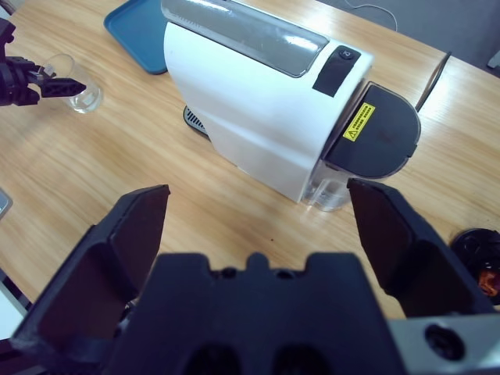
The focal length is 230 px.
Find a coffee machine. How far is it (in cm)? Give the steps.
Position in the image: (250, 101)
Edges: (165, 58), (408, 159)
Size in the image = sqrt((408 - 165)^2 + (159 - 58)^2) = 263 px
Physical size: about 26.3 cm
Depth = focal length * physical size / size in the image = 230 * 26.3 / 263 = 23.0 cm
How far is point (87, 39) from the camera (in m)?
0.53
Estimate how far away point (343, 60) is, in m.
0.19
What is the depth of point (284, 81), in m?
0.20
